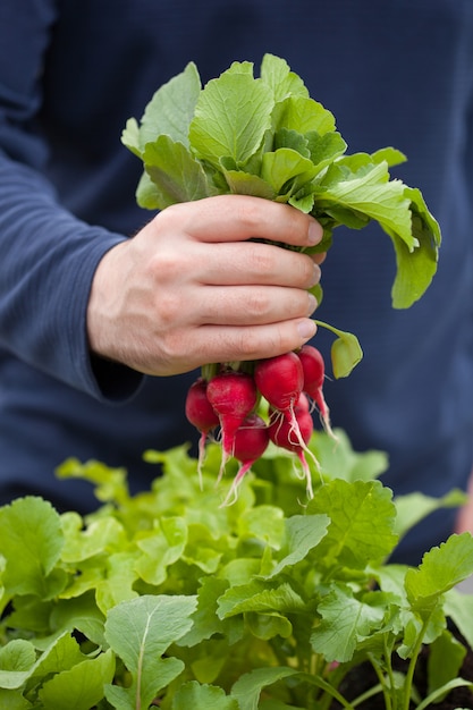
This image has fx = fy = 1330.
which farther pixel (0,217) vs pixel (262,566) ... Pixel (0,217).
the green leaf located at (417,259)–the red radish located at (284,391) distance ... 10 cm.
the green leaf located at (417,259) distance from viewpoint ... 67 cm.
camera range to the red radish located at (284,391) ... 65 cm.
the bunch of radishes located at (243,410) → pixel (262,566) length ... 9 cm.
